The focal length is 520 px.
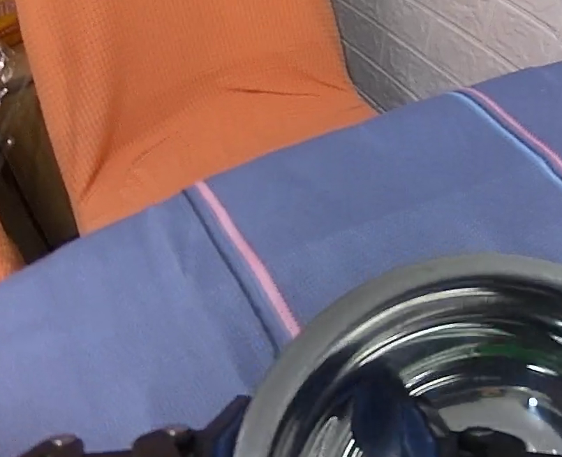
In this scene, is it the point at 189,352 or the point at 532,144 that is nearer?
the point at 189,352

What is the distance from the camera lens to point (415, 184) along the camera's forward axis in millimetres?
221

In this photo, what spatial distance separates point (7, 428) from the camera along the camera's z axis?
0.16m

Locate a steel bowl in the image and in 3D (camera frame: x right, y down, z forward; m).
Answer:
(505, 376), at (0.066, 0.043, 0.139)

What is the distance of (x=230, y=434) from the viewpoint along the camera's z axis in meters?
0.11

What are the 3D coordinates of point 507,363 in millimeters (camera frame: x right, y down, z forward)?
(66, 39, 138)

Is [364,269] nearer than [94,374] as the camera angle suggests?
No

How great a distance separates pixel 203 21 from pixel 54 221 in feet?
1.49

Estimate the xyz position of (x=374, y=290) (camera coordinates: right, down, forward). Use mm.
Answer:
(23, 15, 127)

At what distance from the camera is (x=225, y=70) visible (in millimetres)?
628

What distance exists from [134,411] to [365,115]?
21.72 inches

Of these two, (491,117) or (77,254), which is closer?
(77,254)

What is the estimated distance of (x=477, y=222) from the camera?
206 millimetres

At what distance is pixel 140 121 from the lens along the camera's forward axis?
61.1cm

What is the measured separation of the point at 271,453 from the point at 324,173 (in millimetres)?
146

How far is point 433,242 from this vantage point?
0.20 meters

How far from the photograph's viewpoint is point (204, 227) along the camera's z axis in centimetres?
21.0

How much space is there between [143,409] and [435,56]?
64.8 cm
